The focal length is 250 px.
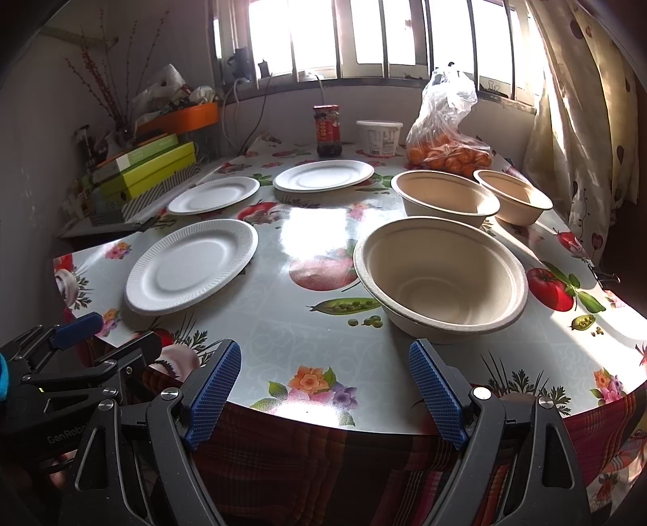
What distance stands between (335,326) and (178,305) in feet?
0.46

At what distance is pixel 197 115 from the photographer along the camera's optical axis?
0.58 metres

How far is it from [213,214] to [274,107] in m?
0.54

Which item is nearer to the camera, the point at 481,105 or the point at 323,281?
the point at 323,281

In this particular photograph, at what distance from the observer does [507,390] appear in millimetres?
119

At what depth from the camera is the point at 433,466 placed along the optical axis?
0.330 feet

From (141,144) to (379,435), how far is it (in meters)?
0.80

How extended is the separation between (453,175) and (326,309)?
0.843 feet

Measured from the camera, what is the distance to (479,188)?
0.856 feet

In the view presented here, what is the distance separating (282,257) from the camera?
0.844ft

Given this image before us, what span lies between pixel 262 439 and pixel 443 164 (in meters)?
0.55

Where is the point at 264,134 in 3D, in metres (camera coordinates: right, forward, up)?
(-0.198, 0.728, 0.471)

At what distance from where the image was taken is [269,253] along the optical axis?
26.5cm

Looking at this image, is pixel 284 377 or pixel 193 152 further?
pixel 193 152

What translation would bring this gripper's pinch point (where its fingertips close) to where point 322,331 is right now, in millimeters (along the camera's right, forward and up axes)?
(-1, 51, -6)

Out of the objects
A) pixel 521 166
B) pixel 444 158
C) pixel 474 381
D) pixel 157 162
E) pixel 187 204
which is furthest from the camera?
pixel 521 166

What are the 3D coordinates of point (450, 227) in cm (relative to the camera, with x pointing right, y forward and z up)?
(11.5, 20.2, 4.3)

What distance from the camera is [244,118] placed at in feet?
2.29

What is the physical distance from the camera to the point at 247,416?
0.425 ft

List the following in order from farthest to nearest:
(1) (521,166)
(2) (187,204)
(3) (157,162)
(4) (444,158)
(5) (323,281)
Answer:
(1) (521,166) → (3) (157,162) → (4) (444,158) → (2) (187,204) → (5) (323,281)

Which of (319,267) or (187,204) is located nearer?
(319,267)

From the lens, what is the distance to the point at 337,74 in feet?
1.89

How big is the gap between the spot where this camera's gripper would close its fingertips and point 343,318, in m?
0.06

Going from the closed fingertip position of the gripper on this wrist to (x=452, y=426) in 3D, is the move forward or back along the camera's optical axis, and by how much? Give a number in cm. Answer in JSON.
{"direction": "back", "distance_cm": 6.6}

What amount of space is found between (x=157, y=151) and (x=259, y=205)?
1.510ft

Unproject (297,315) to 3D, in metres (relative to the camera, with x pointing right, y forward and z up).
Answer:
(-0.020, 0.194, -0.032)

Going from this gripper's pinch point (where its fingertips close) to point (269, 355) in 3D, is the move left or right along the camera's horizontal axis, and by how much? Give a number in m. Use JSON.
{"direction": "left", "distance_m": 0.039}
